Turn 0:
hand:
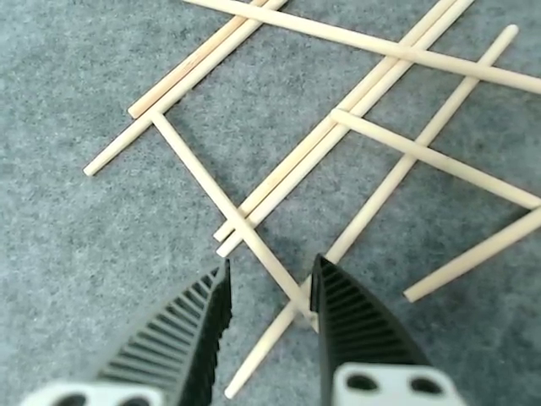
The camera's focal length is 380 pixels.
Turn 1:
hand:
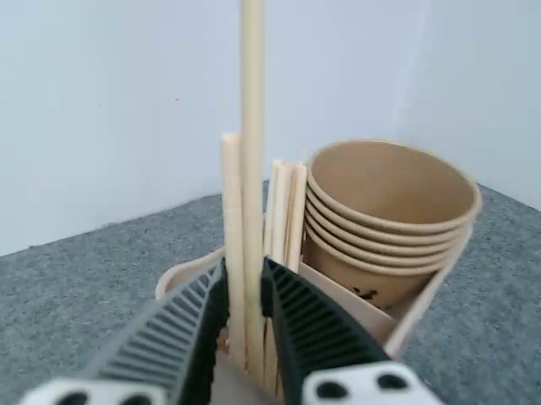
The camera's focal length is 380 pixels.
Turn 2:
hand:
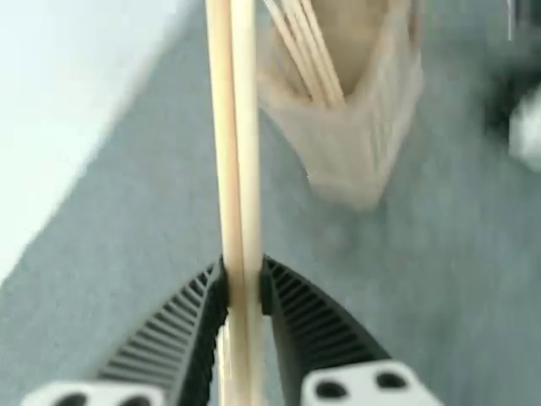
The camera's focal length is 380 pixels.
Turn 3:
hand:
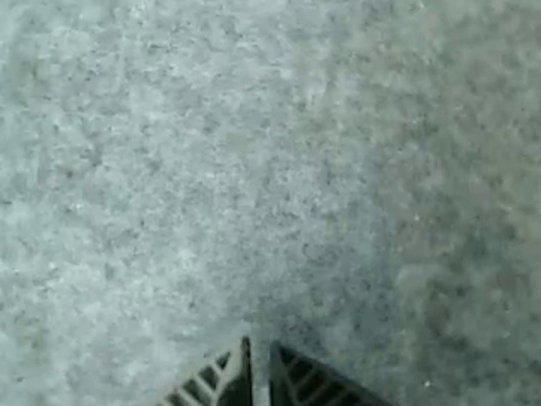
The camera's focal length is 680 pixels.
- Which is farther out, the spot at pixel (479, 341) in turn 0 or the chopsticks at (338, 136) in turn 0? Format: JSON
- {"result": "chopsticks at (338, 136) in turn 0"}
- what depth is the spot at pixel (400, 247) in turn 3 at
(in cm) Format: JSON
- {"result_cm": 12.7}
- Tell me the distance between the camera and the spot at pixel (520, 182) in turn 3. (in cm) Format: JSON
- {"result_cm": 12.8}
